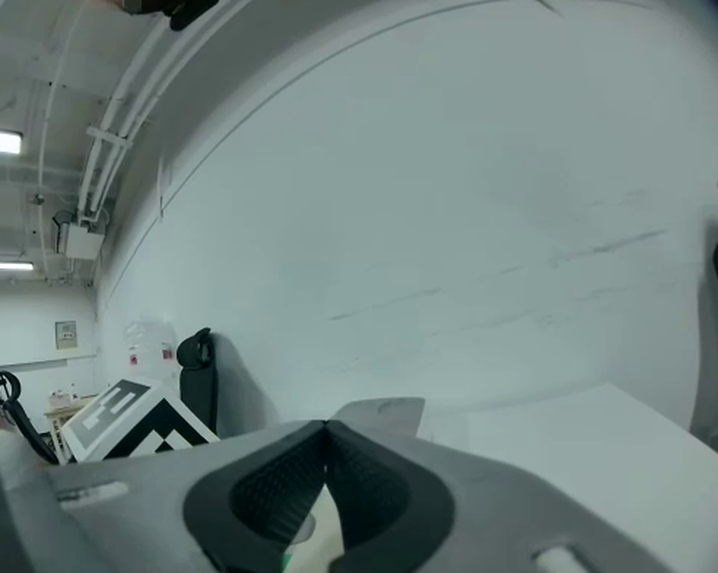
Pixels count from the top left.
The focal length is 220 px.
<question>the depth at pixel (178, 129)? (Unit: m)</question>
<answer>It's about 1.330 meters away.</answer>
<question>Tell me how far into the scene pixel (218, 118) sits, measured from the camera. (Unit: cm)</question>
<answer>I'd estimate 104.6 centimeters.</answer>
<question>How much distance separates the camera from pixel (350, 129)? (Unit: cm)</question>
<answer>Pixel (350, 129) sits about 67.8 centimeters away.</answer>
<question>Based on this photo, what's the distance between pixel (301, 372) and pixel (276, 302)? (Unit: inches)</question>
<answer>Straight line: 10.2 inches.</answer>
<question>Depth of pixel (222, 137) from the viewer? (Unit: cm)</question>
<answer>Looks like 97.0 centimeters.</answer>
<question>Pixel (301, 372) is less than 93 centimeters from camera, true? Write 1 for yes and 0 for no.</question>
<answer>1</answer>
